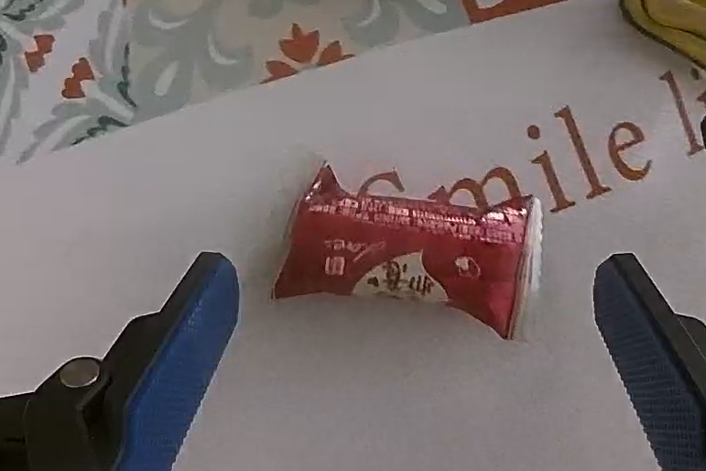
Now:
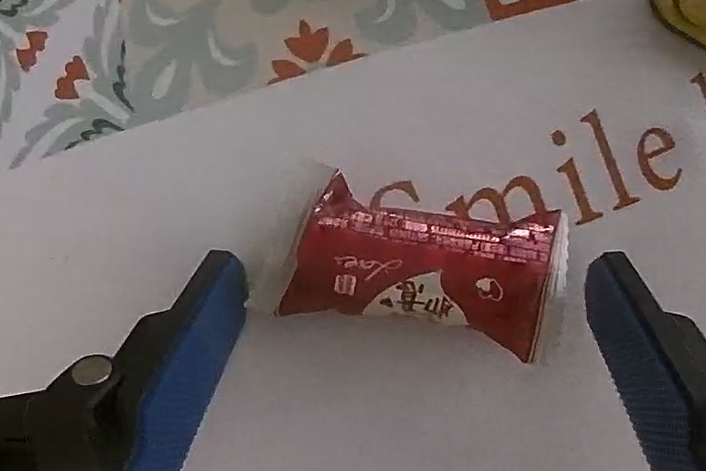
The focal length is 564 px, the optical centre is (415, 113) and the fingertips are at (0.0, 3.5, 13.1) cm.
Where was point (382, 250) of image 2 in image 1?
[368, 233]
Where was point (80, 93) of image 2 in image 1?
[86, 92]
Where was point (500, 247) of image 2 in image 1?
[477, 229]
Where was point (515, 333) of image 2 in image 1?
[494, 310]
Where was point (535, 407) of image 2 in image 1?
[516, 384]
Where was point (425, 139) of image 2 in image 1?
[408, 133]
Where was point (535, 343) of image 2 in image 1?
[513, 319]
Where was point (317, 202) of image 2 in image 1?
[307, 192]
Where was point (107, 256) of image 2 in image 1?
[111, 244]
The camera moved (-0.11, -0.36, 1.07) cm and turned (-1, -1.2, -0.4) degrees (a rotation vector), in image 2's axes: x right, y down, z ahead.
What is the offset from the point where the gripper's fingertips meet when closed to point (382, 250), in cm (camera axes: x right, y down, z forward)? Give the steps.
Match in image 1: (368, 233)
Lens distortion: small
With the camera's turn undone = (368, 233) rotated by (1, 1.2, 0.4) degrees = (379, 222)
Shift in y = 222 - 250 = -28 px
Pixels from centre = 222 - 113 = 109 px
Depth = (focal length * move down - pixels from centre * move ahead) / shift = (564 * (-0.36) - 109 * 1.07) / (-28) = (-203.04 - 116.63) / (-28) = -319.67 / (-28) = 11.4 cm
Right of the camera = (x - centre x) * depth / focal length = (382 - 415) * 11.4 / 564 = -0.7 cm
Down from the camera = (y - centre y) * depth / focal length = (250 - 113) * 11.4 / 564 = 2.8 cm
From the fingertips = (right, down, depth) - fingertips = (-0.7, 2.8, 11.4) - (0.0, 3.5, 13.1) = (-0.7, -0.7, -1.7) cm
If I closed now, would that point be between the fingertips? maybe
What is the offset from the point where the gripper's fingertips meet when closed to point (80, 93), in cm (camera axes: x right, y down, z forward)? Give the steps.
Match in image 1: (86, 92)
Lens distortion: large, but it mostly cancels out here
With the camera's turn undone = (86, 92) rotated by (1, 1.2, 0.4) degrees = (102, 80)
Shift in x = 102 - 80 = 22 px
Pixels from centre = 102 - 415 = -313 px
Depth = (focal length * move right - pixels from centre * move ahead) / shift = (564 * (-0.11) - (-313) * 1.07) / 22 = (-62.04 - (-334.91)) / 22 = 272.87 / 22 = 12.4 cm
Right of the camera: about -8.5 cm
Down from the camera: about -0.5 cm
From the fingertips = (right, down, depth) - fingertips = (-8.5, -0.5, 12.4) - (0.0, 3.5, 13.1) = (-8.5, -4.0, -0.7) cm
If I closed now, would that point be between the fingertips? no
